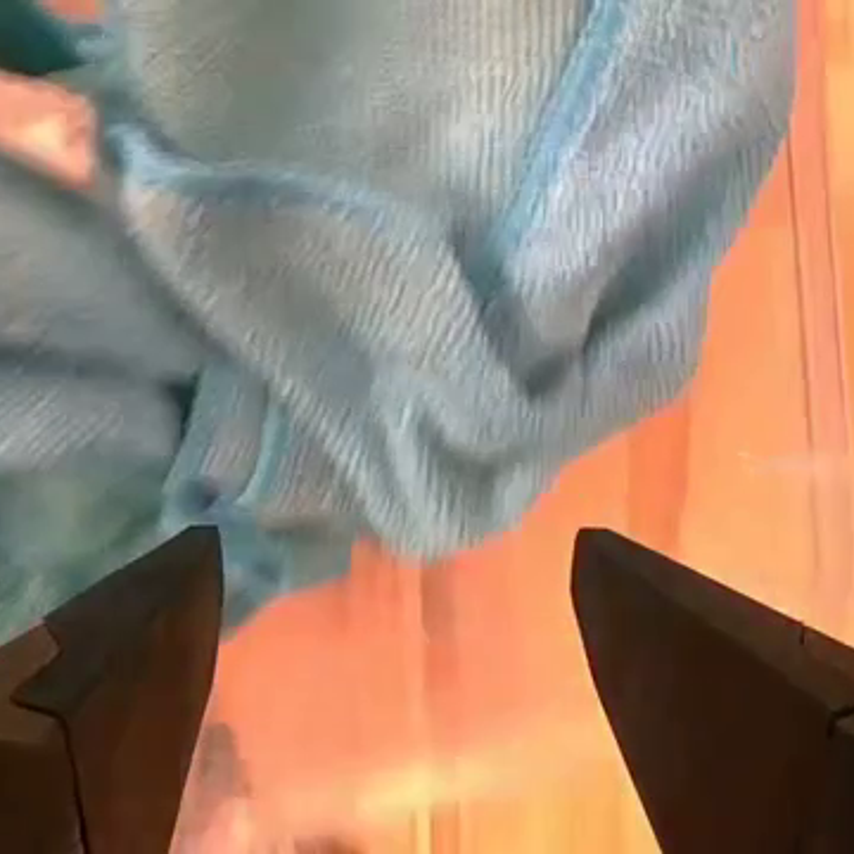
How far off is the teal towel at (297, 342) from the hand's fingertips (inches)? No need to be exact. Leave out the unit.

2

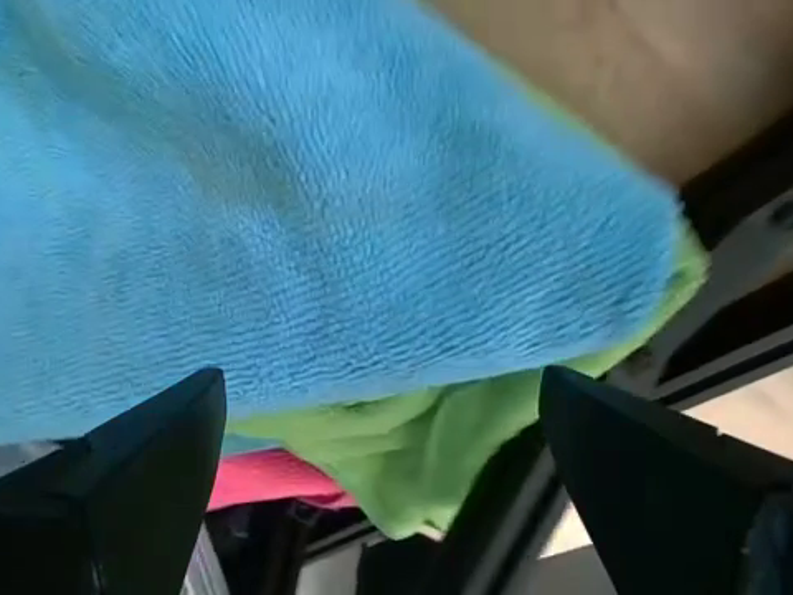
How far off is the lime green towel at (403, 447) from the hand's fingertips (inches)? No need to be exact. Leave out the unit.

3

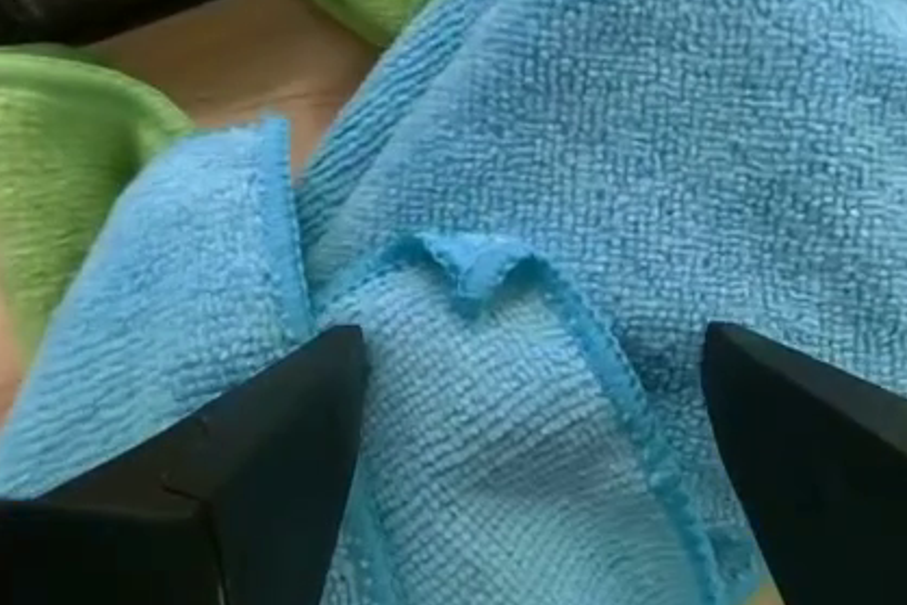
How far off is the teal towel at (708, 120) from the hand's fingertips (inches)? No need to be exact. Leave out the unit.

2

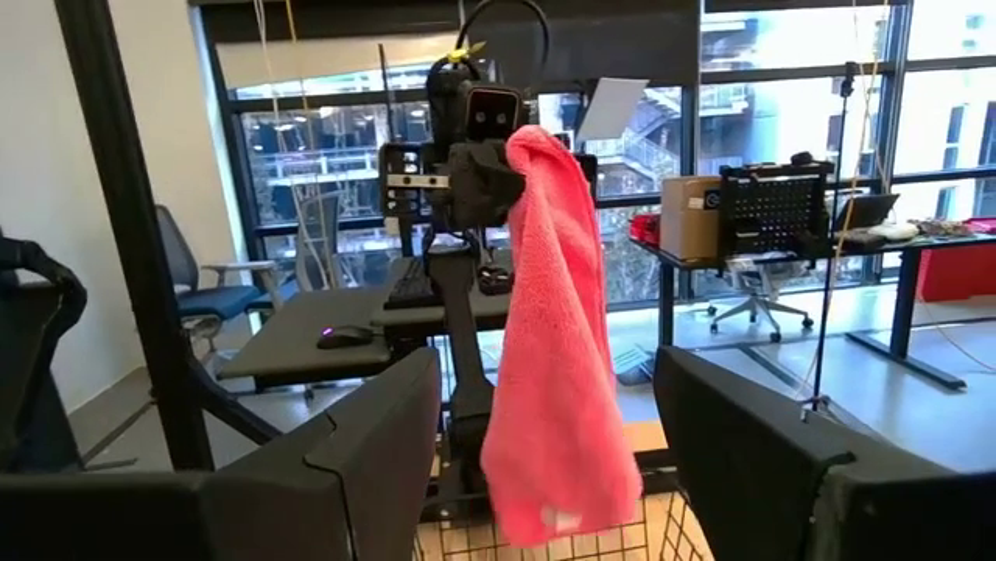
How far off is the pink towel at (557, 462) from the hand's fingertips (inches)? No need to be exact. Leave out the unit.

10

